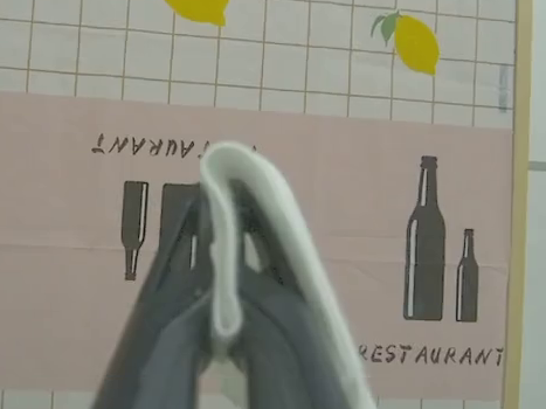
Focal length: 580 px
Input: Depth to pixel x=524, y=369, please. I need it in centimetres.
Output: 89.6
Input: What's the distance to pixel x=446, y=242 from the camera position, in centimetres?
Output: 66.5
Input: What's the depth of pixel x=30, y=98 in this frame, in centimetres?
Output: 55.2
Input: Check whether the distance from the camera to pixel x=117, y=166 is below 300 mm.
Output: no
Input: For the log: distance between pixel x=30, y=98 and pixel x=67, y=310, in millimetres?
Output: 220
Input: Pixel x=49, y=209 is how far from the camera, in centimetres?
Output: 56.2
